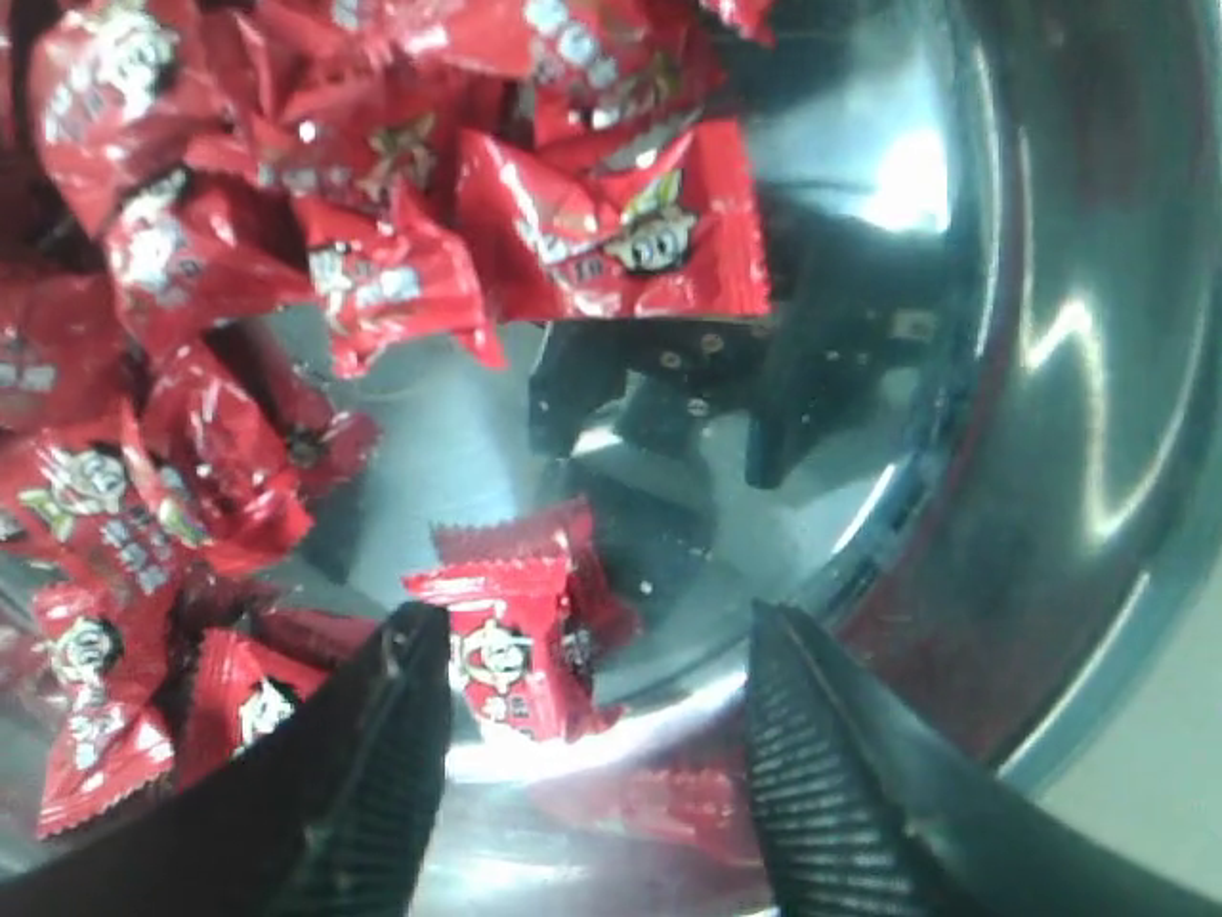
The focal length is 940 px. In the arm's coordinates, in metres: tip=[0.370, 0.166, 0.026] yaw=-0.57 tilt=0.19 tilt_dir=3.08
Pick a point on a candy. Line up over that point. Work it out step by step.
Candy: at (111, 749)
Going straight down, the gripper lands at: (644, 506)
Error right in the image ≈ -0.087 m
Error up in the image ≈ -0.044 m
Image right, in the arm's axes = (cos(yaw), sin(yaw)) = (cos(-0.57), sin(-0.57)) = (0.842, -0.540)
Image up, in the arm's axes = (-sin(yaw), cos(yaw)) = (0.540, 0.842)
Move = error right * image right + error up * image up = -0.087 * (0.842, -0.540) + (-0.044) * (0.540, 0.842) = (-0.097, 0.010) m
Goal = tip + move = (0.370, 0.166) + (-0.097, 0.010) = (0.273, 0.176) m
Distance to move = sqrt((-0.097)^2 + 0.010^2) = 0.098 m
Lined up to begin with (within 0.02 m)? 0.098 >= 0.02, so no
